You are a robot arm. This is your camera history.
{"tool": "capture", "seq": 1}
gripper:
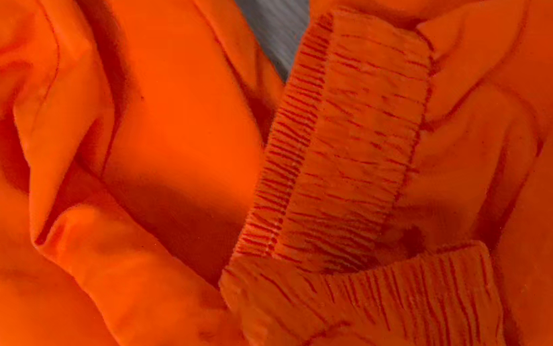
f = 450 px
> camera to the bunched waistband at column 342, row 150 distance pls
18 cm
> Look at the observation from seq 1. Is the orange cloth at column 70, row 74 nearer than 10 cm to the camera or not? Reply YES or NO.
NO
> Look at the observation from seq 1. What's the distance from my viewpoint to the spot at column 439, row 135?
19 cm
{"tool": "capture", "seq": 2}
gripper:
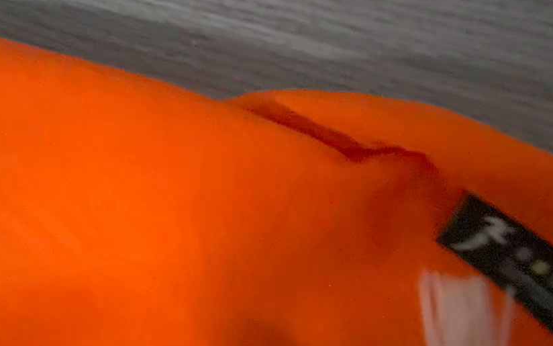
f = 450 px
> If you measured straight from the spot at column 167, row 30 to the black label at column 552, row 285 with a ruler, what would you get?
11 cm
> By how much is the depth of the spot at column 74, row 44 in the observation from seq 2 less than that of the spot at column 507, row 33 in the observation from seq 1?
5 cm
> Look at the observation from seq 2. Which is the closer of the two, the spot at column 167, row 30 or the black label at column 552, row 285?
the black label at column 552, row 285
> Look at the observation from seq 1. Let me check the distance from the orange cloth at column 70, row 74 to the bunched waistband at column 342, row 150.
12 cm
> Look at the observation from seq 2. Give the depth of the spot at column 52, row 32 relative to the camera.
15 cm
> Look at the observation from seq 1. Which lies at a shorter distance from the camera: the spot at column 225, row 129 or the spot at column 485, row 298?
the spot at column 485, row 298
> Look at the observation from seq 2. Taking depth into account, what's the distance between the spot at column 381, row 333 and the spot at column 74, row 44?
12 cm
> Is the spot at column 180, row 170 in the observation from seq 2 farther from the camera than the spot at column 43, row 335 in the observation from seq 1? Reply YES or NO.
NO
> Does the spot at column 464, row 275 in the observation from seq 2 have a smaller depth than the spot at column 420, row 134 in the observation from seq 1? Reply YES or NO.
YES
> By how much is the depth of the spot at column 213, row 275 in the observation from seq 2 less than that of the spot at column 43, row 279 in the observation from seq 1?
8 cm
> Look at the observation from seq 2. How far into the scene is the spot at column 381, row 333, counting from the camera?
10 cm
